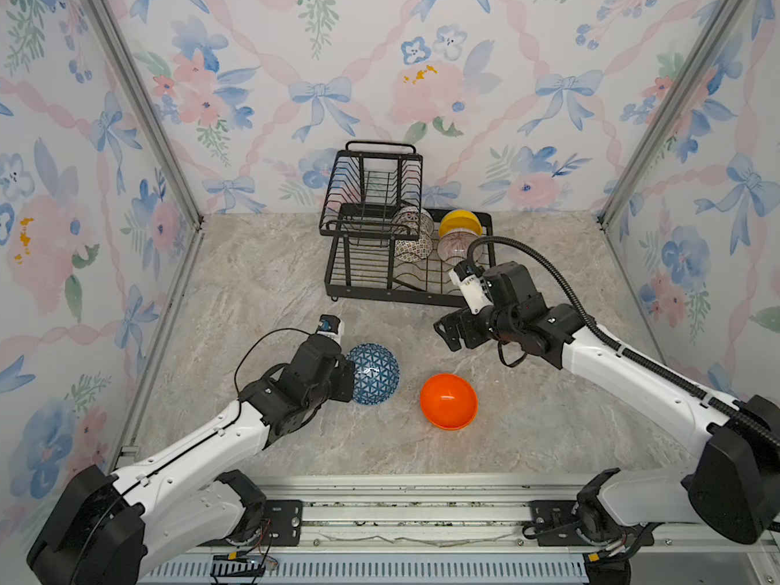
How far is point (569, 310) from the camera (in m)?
0.607
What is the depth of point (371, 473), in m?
0.809
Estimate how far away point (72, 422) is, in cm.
76.5
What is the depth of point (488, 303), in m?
0.761
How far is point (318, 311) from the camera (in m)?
1.035
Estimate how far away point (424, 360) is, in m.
0.958
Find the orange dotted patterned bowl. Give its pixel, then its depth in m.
(420, 249), 1.122 m
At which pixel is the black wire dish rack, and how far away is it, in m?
(383, 246), 0.903 m
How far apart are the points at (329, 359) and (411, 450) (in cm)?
32.5
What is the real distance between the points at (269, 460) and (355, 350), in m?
0.265
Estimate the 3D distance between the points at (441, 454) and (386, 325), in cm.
30.4
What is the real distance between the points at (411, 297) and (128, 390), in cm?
65.6
